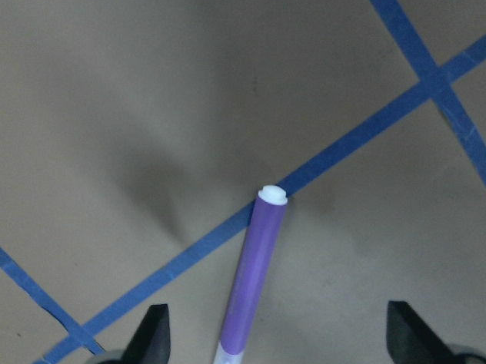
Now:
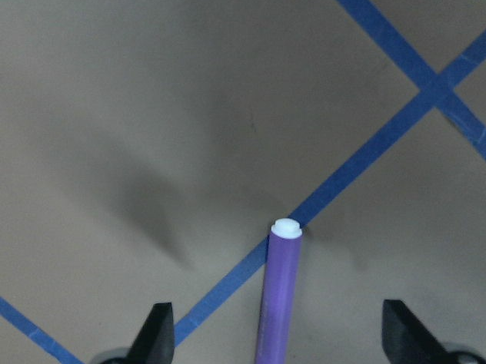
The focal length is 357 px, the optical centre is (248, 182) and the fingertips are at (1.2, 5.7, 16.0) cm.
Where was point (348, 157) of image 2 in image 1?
[342, 135]
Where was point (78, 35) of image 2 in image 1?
out of view
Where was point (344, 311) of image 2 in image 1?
[315, 282]
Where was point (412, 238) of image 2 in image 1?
[389, 221]
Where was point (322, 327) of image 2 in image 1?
[292, 295]
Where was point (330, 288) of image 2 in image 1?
[305, 258]
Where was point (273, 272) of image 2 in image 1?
[254, 235]
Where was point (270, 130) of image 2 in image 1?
[271, 96]
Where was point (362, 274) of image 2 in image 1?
[337, 249]
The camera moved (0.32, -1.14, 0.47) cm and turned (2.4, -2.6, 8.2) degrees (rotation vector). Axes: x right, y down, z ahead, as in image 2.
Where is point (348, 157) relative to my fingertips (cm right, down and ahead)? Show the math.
Match in image 1: (342, 135)
Lens distortion: small
Corrected for the turn = (342, 135) rotated by (-2.4, 2.6, -8.2) degrees = (352, 135)
Shift in y = 135 - 157 = -22 px
Pixels from centre = 135 - 182 = -47 px
Depth = (focal length × move down - pixels from centre × move ahead) / shift = (357 × (-1.14) - (-47) × 0.47) / (-22) = (-406.98 - (-22.09)) / (-22) = -384.89 / (-22) = 17.5 cm
Right of the camera = (x - centre x) × depth / focal length = (348 - 248) × 17.5 / 357 = 4.9 cm
Down from the camera = (y - centre y) × depth / focal length = (157 - 182) × 17.5 / 357 = -1.2 cm
Offset = (right, down, depth) - fingertips = (4.9, -1.2, 17.5) - (1.2, 5.7, 16.0) = (3.7, -6.9, 1.5) cm
Between the fingers? no
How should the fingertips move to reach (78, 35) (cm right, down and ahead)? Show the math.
Match in image 1: out of view, so can't triangulate
Estimated depth ≈ 16.5 cm
Right of the camera = (x - centre x) × depth / focal length = (78 - 248) × 16.5 / 357 = -7.9 cm
Down from the camera = (y - centre y) × depth / focal length = (35 - 182) × 16.5 / 357 = -6.8 cm
Offset = (right, down, depth) - fingertips = (-7.9, -6.8, 16.5) - (1.2, 5.7, 16.0) = (-9.1, -12.5, 0.5) cm
Between the fingers? no
